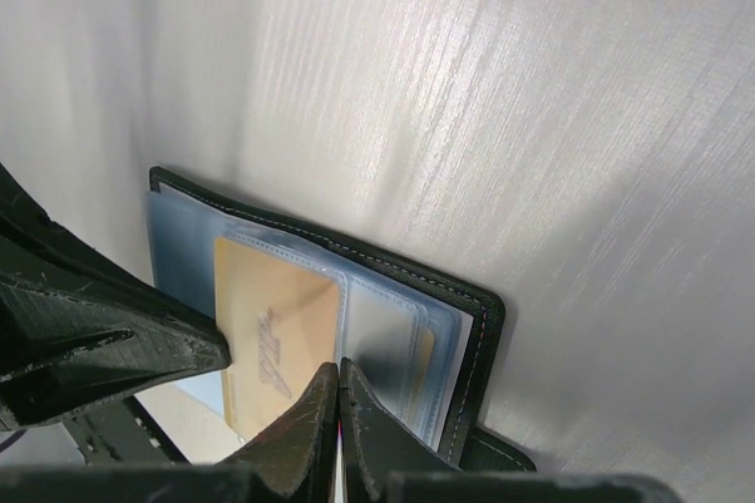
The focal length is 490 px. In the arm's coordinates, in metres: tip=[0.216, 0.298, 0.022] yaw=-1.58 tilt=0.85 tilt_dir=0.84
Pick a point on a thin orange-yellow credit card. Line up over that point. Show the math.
Thin orange-yellow credit card: at (276, 306)
Spot straight below the gripper: (365, 358)
Error right in the image ≈ -0.029 m
Error up in the image ≈ 0.014 m
Image right, in the arm's axes = (cos(yaw), sin(yaw)) = (cos(-1.58), sin(-1.58)) = (-0.009, -1.000)
Image up, in the arm's axes = (-sin(yaw), cos(yaw)) = (1.000, -0.009)
Move = error right × image right + error up × image up = -0.029 × (-0.009, -1.000) + 0.014 × (1.000, -0.009) = (0.014, 0.029) m
Target = tip + move = (0.216, 0.298) + (0.014, 0.029) = (0.230, 0.327) m
Distance to move = √(0.014² + 0.029²) = 0.032 m
Lined up to begin with (within 0.02 m)? 0.032 ≥ 0.02, so no
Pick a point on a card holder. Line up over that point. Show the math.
Card holder: at (485, 452)
Spot straight below the gripper: (365, 358)
Error right in the image ≈ 0.045 m
Error up in the image ≈ -0.013 m
Image right, in the arm's axes = (cos(yaw), sin(yaw)) = (cos(-1.58), sin(-1.58)) = (-0.009, -1.000)
Image up, in the arm's axes = (-sin(yaw), cos(yaw)) = (1.000, -0.009)
Move = error right × image right + error up × image up = 0.045 × (-0.009, -1.000) + (-0.013) × (1.000, -0.009) = (-0.013, -0.045) m
Target = tip + move = (0.216, 0.298) + (-0.013, -0.045) = (0.203, 0.253) m
Distance to move = √((-0.013)² + (-0.045)²) = 0.047 m
Lined up to begin with (within 0.02 m)? 0.047 ≥ 0.02, so no
